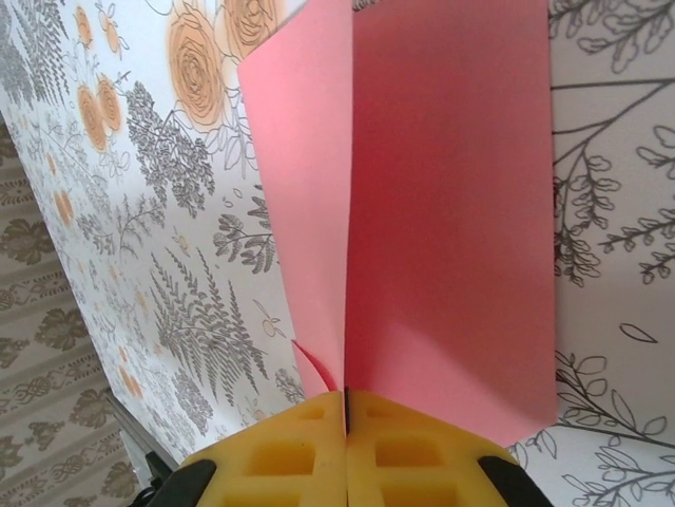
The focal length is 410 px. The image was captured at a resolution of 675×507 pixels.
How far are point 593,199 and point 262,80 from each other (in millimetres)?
96

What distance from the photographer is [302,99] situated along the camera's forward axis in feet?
0.38

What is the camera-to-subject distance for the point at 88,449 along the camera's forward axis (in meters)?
0.65

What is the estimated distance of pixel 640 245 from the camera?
6.9 centimetres

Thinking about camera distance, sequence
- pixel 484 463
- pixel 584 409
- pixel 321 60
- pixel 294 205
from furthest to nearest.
pixel 294 205, pixel 321 60, pixel 584 409, pixel 484 463

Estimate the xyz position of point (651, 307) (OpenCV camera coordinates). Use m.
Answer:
(0.054, 0.009, 0.071)

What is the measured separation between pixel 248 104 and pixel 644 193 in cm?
11.1

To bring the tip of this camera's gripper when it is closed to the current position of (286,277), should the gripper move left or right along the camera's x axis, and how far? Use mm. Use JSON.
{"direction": "left", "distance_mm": 21}

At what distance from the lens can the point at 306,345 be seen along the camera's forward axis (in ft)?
0.51

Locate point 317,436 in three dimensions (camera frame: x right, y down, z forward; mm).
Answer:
(-4, 31, 69)

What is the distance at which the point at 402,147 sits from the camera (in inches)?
3.79

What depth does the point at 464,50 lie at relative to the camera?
79 mm

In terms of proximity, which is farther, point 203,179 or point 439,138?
point 203,179

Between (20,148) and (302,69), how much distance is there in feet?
1.73

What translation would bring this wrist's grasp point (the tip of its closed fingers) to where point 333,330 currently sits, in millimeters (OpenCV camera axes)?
(-4, -9, 47)

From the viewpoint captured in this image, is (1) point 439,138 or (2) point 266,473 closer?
(2) point 266,473

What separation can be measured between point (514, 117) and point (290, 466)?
74 millimetres

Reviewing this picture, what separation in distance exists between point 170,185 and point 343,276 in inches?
4.66

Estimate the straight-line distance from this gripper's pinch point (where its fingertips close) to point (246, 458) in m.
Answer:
0.03

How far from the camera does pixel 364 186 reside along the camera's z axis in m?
0.11

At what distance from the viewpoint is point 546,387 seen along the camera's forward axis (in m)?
0.09

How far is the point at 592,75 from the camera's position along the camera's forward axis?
66 millimetres

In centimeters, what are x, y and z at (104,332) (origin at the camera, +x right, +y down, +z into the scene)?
(-27.3, 9.1, 47.3)

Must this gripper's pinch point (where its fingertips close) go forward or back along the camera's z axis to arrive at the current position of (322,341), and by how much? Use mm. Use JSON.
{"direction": "forward", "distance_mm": 54}

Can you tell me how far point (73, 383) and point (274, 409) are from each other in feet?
1.96

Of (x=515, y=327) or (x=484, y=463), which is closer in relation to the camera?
(x=484, y=463)

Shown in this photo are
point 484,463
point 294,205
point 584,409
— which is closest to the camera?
point 484,463
